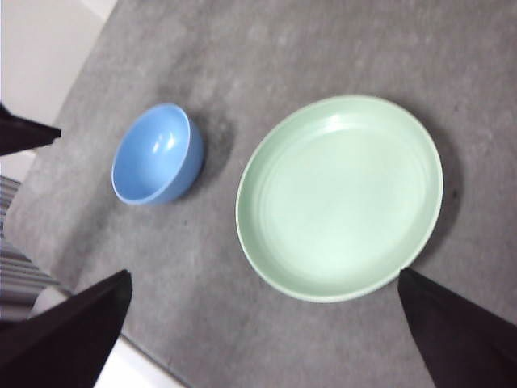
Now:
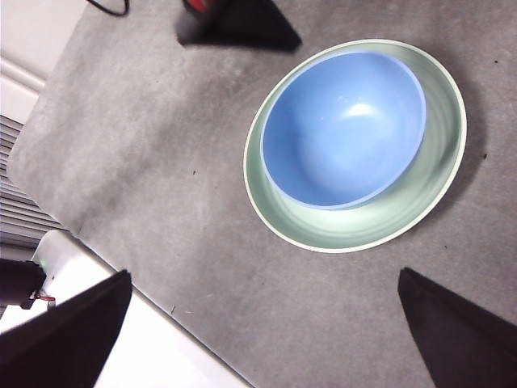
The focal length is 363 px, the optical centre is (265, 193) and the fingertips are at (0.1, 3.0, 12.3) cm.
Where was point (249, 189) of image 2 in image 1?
[238, 237]
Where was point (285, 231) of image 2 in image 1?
[276, 278]
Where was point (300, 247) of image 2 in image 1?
[291, 292]
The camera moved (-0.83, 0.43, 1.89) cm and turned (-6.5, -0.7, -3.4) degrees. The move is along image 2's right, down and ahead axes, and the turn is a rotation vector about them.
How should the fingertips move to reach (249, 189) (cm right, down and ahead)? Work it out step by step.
In image 1: (238, 237)
Lens distortion: small
With the camera's turn undone = (238, 237) rotated by (6.5, 0.7, 3.4) degrees = (241, 194)
Disparity in x = 241 - 249 = -8 px, too small to triangulate
Estimated depth: about 35.0 cm
Right of the camera = (x - centre x) * depth / focal length = (249 - 265) * 35.0 / 363 = -1.5 cm
Down from the camera = (y - centre y) * depth / focal length = (189 - 193) * 35.0 / 363 = -0.4 cm
Offset = (right, down, depth) - fingertips = (-1.5, -0.4, 35.0) - (0.1, 3.0, 12.3) = (-1.6, -3.4, 22.7) cm
Between the fingers? no
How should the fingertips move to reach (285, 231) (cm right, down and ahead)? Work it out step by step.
In image 1: (276, 278)
Lens distortion: small
With the camera's turn undone = (276, 278) rotated by (6.5, 0.7, 3.4) degrees = (276, 236)
Disparity in x = 276 - 285 = -9 px, too small to triangulate
Estimated depth: about 32.7 cm
Right of the camera = (x - centre x) * depth / focal length = (285 - 265) * 32.7 / 363 = 1.8 cm
Down from the camera = (y - centre y) * depth / focal length = (231 - 193) * 32.7 / 363 = 3.4 cm
Offset = (right, down, depth) - fingertips = (1.8, 3.4, 32.7) - (0.1, 3.0, 12.3) = (1.7, 0.4, 20.4) cm
Between the fingers? no
